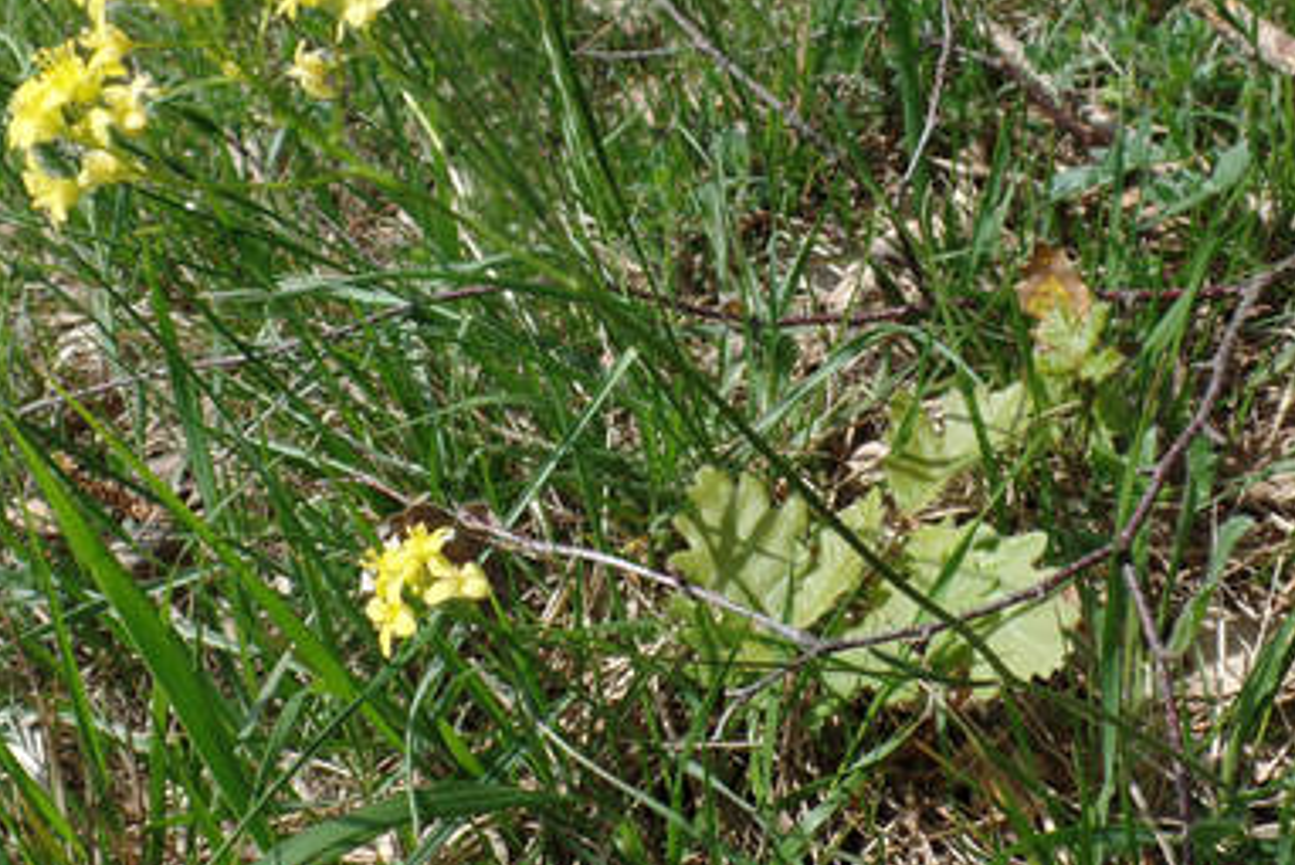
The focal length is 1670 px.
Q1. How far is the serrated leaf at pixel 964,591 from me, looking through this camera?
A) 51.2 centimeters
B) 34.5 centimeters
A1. A

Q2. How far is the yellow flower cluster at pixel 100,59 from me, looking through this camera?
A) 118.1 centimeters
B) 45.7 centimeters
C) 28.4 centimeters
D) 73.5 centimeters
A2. B

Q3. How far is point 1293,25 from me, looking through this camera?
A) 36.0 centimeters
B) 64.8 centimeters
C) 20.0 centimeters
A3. B

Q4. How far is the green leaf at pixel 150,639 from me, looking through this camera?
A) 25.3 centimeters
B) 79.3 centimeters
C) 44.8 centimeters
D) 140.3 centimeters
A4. C

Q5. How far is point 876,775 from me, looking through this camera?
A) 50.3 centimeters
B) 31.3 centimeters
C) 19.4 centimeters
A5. A

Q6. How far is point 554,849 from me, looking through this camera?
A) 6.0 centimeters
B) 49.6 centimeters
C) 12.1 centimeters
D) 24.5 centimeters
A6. B

